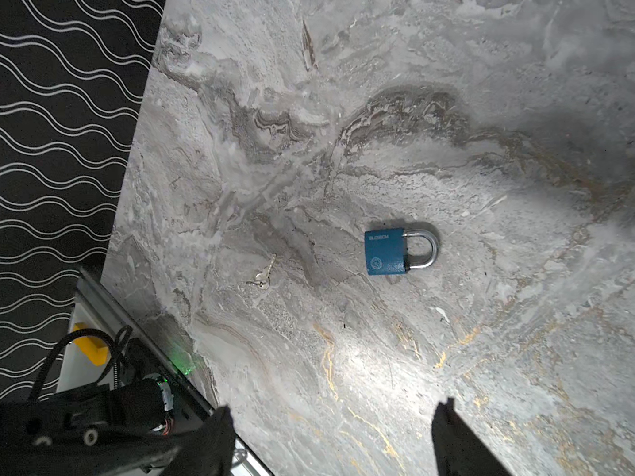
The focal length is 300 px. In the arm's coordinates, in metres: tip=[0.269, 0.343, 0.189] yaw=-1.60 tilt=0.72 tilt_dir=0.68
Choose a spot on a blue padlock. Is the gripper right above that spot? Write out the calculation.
Blue padlock: pixel (384, 242)
Where the gripper would land: (434, 328)
Offset right in the picture ≈ -0.037 m
Offset up in the picture ≈ 0.069 m
Picture right, in the arm's axes = (cos(yaw), sin(yaw)) = (cos(-1.60), sin(-1.60)) = (-0.029, -1.000)
Picture up, in the arm's axes = (-sin(yaw), cos(yaw)) = (1.000, -0.029)
Move = offset right × picture right + offset up × picture up = -0.037 × (-0.029, -1.000) + 0.069 × (1.000, -0.029) = (0.070, 0.035) m
Target = tip + move = (0.269, 0.343) + (0.070, 0.035) = (0.339, 0.378) m
Length of the move = √(0.070² + 0.035²) = 0.078 m
Lined up (within 0.02 m)? 0.078 ≥ 0.02, so no
